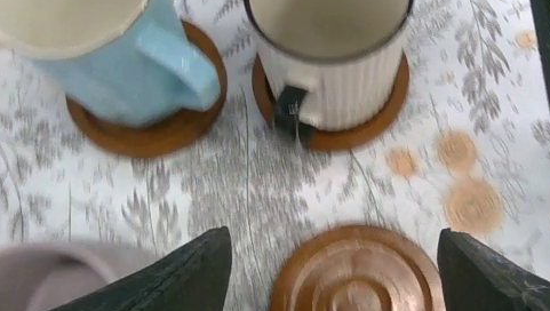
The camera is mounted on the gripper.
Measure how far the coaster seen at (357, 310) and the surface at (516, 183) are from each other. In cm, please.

It's about 13.8 cm.

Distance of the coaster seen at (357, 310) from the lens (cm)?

Around 29.5 cm.

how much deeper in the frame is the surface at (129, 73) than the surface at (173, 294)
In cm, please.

by 16.6 cm

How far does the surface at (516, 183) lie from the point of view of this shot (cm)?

I'd say 31.5 cm.

